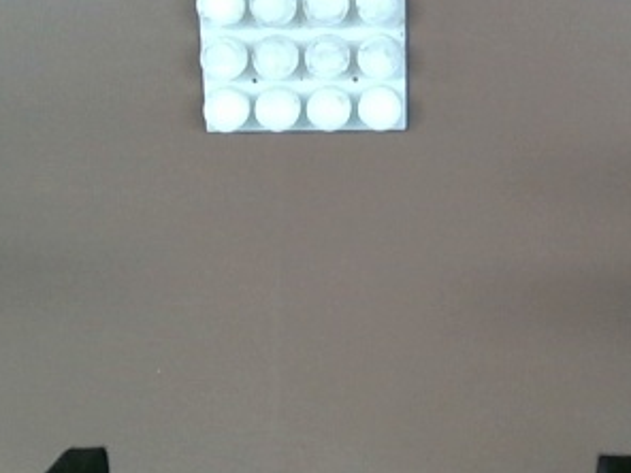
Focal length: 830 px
Input: How much is the distance from the spot at 103,169 to the spot at 487,209? Measure in inches.
Output: 9.9 inches
Input: How much is the distance from the spot at 502,422 to the spot at 22,13? Measure in inches.
Output: 16.4 inches
Input: How much is the distance from the spot at 421,471 to the spot at 346,239? Measure in inches.
Output: 7.1 inches
Input: Camera-to-spot at 487,209 range? Measure in inches.
Output: 21.0 inches
Input: What is the depth separation between the spot at 192,26 and the spot at 421,471, the farther of the two? Measure in inches.
Output: 3.1 inches
Input: Quick one: depth of the spot at 346,239? Measure in inches.
Output: 21.7 inches
